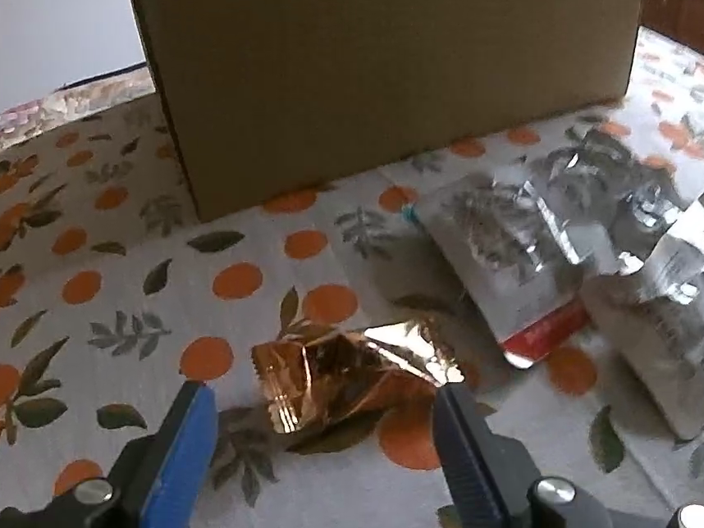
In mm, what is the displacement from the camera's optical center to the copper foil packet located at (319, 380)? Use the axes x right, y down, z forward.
[-2, 35, 149]

